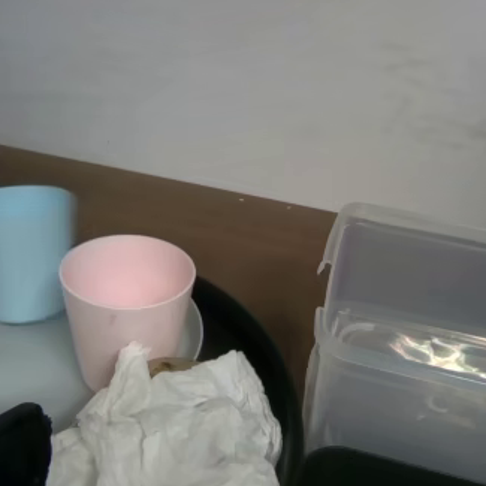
Question: In normalised coordinates running from -1 at the right edge to +1 at the left edge, is the blue cup's horizontal coordinate negative or positive?
Answer: positive

Question: Suppose a robot drags the blue cup a little to the right. Relative to the image, is that toward the centre or away from the centre?
Answer: toward the centre

